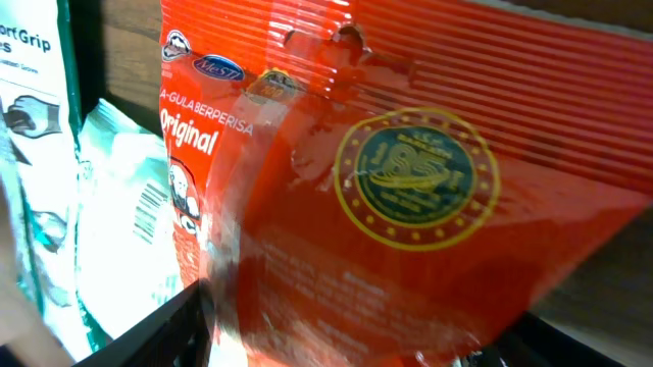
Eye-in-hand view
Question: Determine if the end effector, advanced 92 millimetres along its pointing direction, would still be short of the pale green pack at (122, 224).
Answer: Nope.

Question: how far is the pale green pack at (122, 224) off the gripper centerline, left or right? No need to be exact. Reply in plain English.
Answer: That's 82 millimetres to the left.

